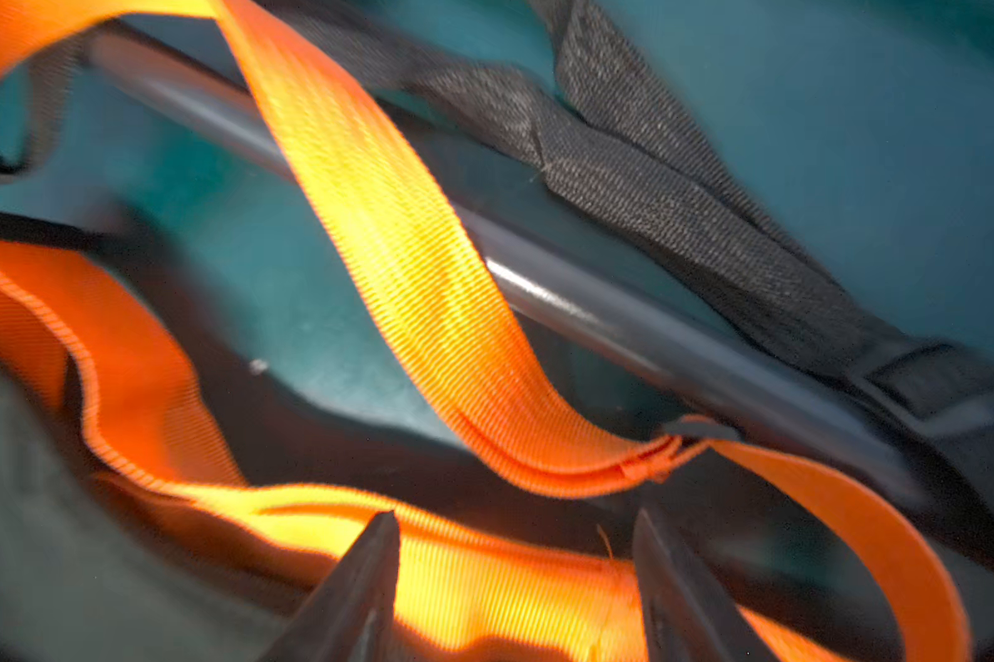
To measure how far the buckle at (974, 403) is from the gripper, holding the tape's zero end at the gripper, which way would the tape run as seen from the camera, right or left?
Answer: Right.
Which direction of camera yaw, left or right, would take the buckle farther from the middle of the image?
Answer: Left.
